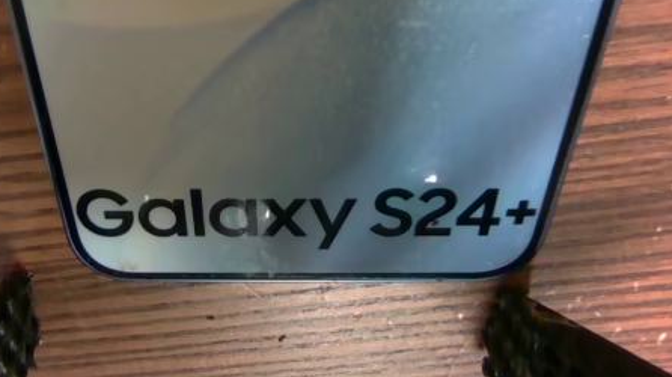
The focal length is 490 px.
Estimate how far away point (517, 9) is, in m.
0.06
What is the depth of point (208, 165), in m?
0.07
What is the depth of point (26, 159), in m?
0.08
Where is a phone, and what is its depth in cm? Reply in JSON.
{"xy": [312, 36], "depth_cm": 6.4}
